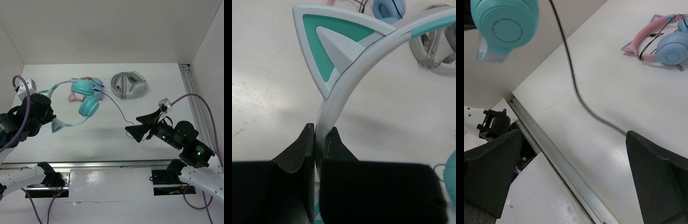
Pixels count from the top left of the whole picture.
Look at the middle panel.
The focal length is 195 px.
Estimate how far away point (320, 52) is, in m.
0.11
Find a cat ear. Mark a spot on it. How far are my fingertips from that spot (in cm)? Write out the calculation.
Where the fingertips would meet: at (322, 128), depth ≈ 14.9 cm
Cat ear: at (335, 41), depth ≈ 10.6 cm
Ahead = object depth − fingertip depth = 10.6 − 14.9 = -4.3 cm
Right of the fingertips ≈ 0.9 cm
Down from the fingertips ≈ -5.2 cm
Straight-line distance = √(ahead² + right² + down²) = √((-4.3)² + 0.9² + (-5.2)²) = 6.8 cm
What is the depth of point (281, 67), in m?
0.46
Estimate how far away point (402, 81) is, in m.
0.54
